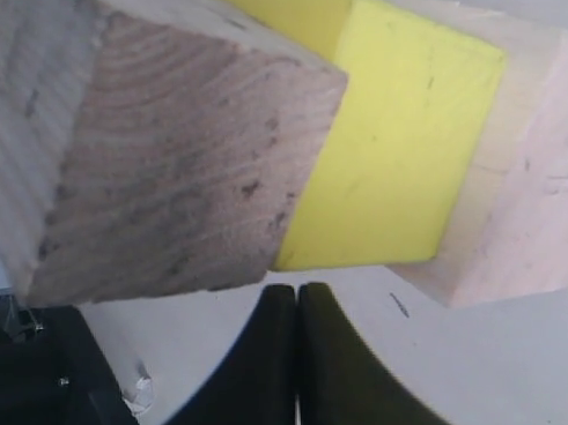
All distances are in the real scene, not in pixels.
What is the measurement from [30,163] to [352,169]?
2.52 inches

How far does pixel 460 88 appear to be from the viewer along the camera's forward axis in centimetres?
13.8

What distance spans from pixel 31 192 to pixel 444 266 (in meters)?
0.109

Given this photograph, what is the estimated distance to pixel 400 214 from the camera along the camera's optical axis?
0.141m

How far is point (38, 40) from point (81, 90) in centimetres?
1.9

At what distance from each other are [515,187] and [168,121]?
9.9cm

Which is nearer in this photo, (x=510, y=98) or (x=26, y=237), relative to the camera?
(x=26, y=237)

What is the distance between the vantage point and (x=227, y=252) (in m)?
0.111

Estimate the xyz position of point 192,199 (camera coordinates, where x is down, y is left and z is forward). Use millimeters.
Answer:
(-2, 16, 101)

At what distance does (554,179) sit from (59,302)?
133 millimetres

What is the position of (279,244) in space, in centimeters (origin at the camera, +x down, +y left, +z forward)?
(0.7, 0.1, 11.9)

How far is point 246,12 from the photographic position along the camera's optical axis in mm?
130

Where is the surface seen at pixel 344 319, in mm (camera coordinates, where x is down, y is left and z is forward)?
(19, -10, 101)

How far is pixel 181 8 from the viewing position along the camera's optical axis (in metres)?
0.098

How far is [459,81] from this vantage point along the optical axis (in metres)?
0.137

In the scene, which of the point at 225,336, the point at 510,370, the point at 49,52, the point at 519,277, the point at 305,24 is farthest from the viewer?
the point at 225,336

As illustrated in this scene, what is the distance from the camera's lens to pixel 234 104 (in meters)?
0.097

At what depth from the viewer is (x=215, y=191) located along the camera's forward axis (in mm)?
103

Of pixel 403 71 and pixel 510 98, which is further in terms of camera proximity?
pixel 510 98

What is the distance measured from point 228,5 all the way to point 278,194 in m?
0.050

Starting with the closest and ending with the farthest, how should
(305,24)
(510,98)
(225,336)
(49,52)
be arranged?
(49,52), (305,24), (510,98), (225,336)

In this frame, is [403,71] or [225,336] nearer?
[403,71]

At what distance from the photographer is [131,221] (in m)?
0.096
